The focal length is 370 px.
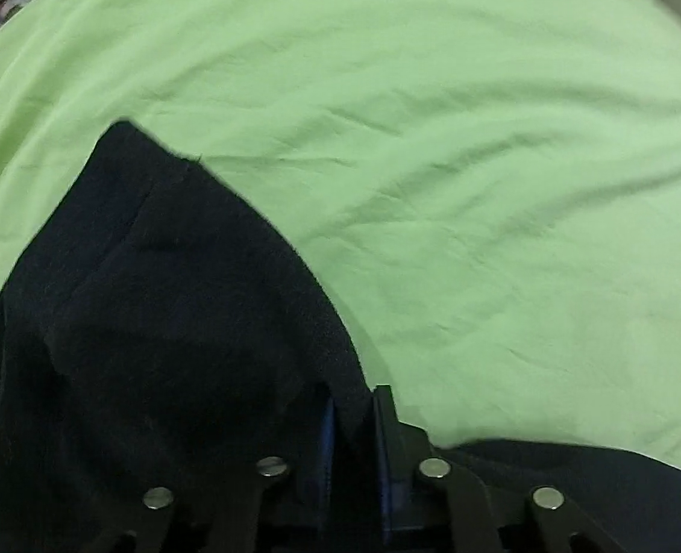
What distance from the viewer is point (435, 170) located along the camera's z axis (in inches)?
7.22

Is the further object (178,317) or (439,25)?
(439,25)

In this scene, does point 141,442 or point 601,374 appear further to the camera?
point 601,374

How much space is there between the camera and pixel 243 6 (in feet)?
0.60

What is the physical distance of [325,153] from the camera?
0.583 feet

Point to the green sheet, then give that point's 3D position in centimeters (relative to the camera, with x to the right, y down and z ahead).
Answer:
[481,137], at (7.7, -7.7, 18.8)

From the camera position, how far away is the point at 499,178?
18.8 cm

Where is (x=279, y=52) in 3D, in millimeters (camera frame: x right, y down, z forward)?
(-34, -124, 182)

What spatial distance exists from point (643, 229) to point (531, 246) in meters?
0.11

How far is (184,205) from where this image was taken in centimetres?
15.8

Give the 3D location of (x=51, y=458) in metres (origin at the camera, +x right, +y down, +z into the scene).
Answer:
(-0.150, 0.090, 0.136)

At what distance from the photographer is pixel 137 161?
0.16 meters

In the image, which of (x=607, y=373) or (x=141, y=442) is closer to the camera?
(x=141, y=442)

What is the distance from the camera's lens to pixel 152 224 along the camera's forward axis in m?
0.16

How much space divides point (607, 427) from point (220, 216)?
249mm

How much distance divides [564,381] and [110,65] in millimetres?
323

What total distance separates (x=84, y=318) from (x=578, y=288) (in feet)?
0.85

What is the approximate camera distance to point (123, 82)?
0.17m
